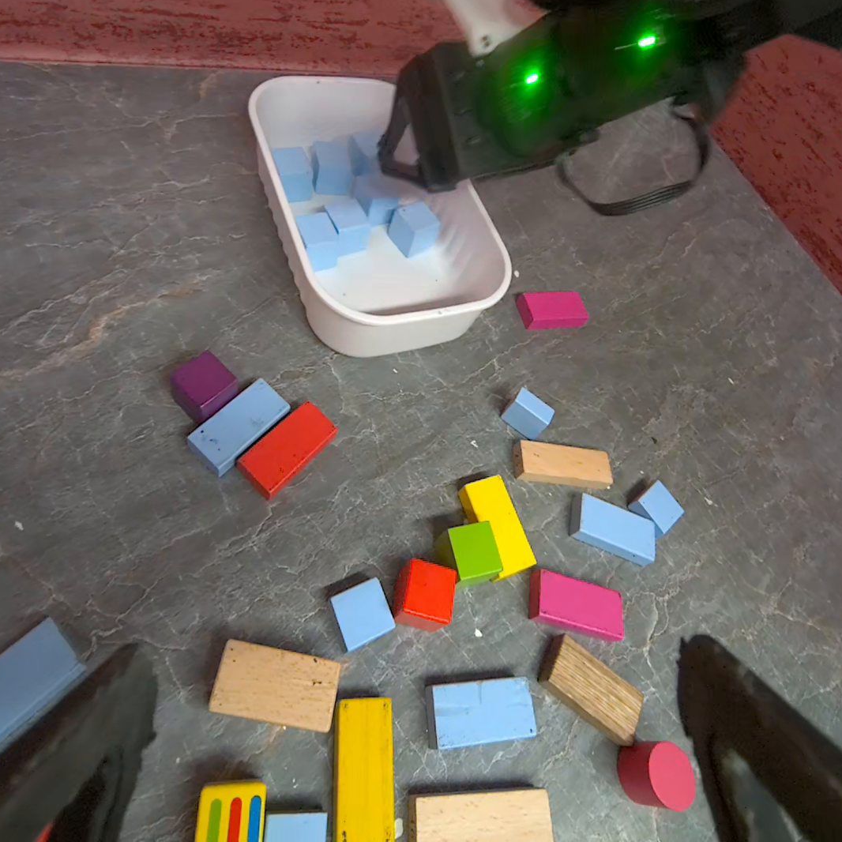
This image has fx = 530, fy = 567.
I need to move sideways to line up with the flat blue block, and the move is 36 mm right.
The estimated depth of the flat blue block from the camera is 299 mm.
Seen from the wrist camera, the flat blue block sits off the gripper axis vertically, at 209 mm down.
